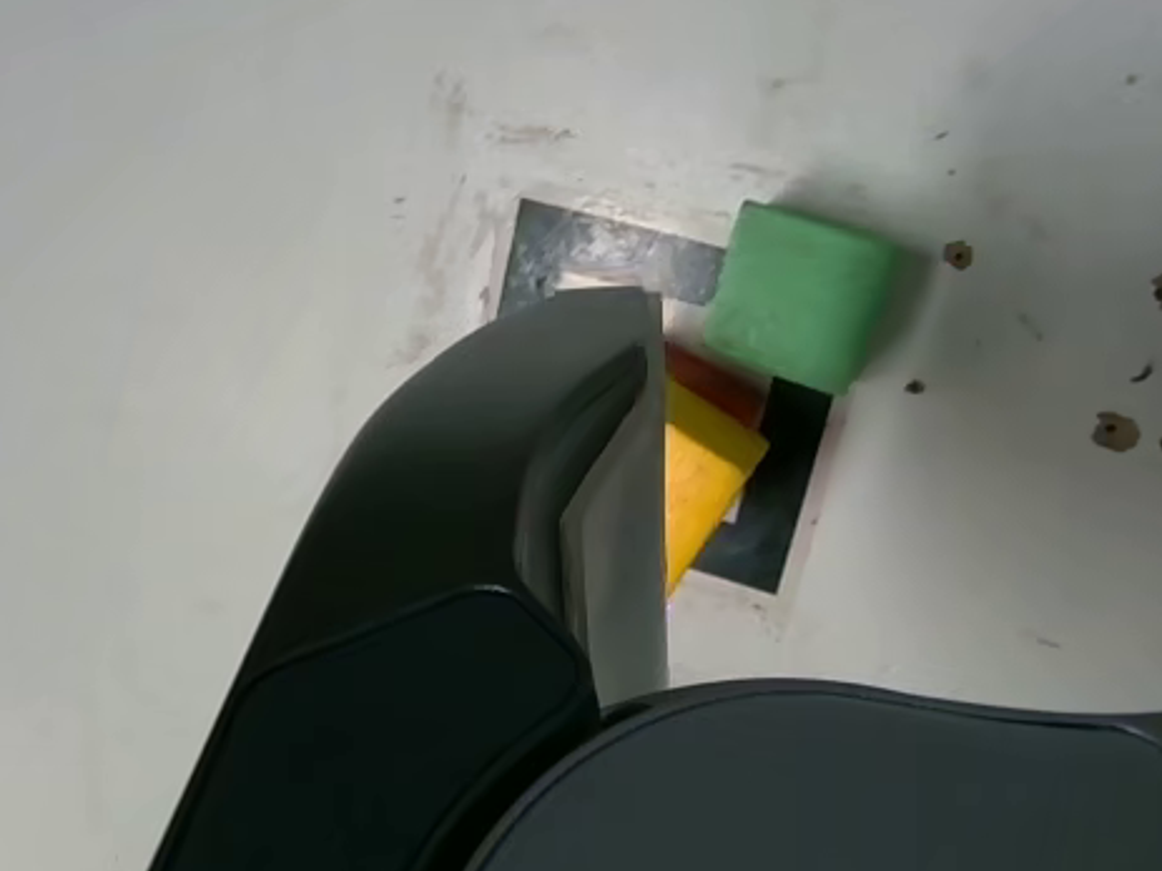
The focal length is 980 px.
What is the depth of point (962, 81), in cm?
26.0
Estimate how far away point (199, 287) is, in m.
0.336
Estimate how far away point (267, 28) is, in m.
0.312
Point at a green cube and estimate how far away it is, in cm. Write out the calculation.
Pixel: (804, 282)
Opposite edges: (722, 274), (878, 322)
Size in pixels = √((878 − 722)² + (322 − 274)²) = 163 px
Physical size ≈ 4.0 cm
Distance from the camera = focal length × physical size / size in pixels = 980 × 4.0 / 163 = 24.0 cm
